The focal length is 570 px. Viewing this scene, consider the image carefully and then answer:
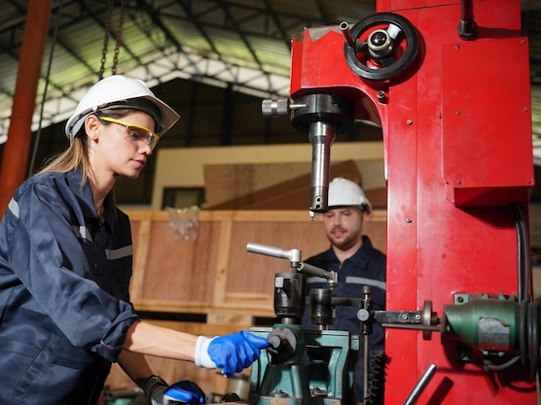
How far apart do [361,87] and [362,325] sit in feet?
1.92

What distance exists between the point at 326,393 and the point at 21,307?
790 mm

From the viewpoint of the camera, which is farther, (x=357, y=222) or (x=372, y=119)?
(x=357, y=222)

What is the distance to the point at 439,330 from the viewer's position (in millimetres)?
1124

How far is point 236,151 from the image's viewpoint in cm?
667

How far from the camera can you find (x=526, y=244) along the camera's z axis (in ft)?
4.11

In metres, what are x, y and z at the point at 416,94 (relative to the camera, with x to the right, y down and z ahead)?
(0.35, -0.26, 1.38)

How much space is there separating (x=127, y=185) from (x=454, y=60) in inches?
507

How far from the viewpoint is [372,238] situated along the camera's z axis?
3773mm

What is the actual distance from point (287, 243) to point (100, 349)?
107 inches

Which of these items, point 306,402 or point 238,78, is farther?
point 238,78

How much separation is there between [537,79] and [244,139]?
6.74 m

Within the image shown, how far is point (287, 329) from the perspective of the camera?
1234 mm

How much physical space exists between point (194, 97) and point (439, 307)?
12767 millimetres

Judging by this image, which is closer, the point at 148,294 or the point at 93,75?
the point at 148,294

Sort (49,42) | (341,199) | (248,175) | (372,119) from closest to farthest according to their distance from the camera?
(372,119)
(341,199)
(248,175)
(49,42)

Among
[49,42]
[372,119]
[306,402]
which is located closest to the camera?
[306,402]

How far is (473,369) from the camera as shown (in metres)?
1.24

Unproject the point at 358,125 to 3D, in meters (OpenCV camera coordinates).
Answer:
(1.90, -1.66, 12.28)

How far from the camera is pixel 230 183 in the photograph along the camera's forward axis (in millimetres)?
4889

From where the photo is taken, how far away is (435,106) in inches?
53.3

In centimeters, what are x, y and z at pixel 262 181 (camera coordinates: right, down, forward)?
(-7, -18, 487)

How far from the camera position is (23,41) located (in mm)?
4347
